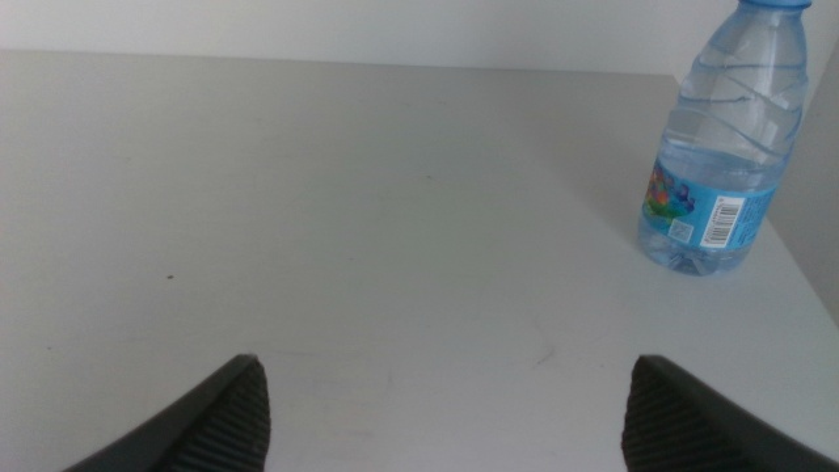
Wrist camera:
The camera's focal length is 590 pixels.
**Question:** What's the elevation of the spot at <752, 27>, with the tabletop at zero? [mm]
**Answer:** 138

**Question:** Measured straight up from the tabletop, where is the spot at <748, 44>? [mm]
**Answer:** 132

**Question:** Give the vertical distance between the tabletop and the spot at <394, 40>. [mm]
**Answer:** 22

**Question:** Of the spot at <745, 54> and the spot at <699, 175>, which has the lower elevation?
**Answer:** spot at <699, 175>

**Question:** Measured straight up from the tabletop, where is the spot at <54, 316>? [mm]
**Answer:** 0

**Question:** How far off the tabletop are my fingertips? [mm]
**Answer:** 128

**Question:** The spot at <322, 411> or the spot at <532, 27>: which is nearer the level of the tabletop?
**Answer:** spot at <322, 411>

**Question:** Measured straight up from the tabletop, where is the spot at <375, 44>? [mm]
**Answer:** 18

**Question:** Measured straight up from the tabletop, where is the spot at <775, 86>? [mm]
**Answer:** 115

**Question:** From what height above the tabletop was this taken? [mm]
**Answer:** 223

